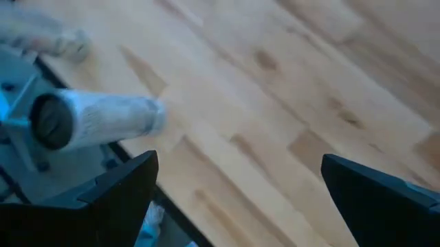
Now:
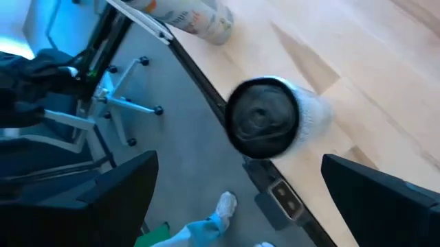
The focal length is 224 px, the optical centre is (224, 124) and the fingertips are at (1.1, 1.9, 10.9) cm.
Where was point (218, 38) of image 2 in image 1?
[74, 57]
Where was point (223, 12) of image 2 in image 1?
[72, 36]
